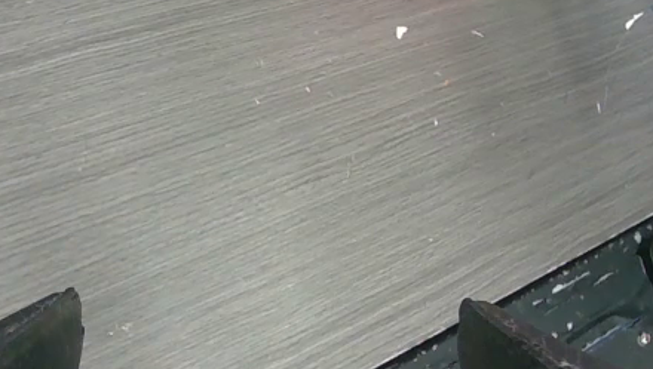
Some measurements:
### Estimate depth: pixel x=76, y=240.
314mm

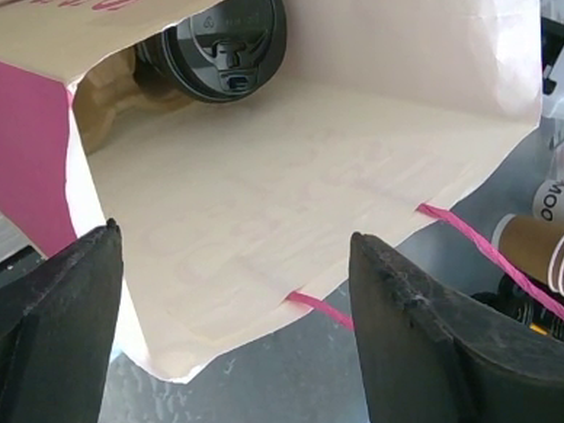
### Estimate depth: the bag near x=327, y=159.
323mm

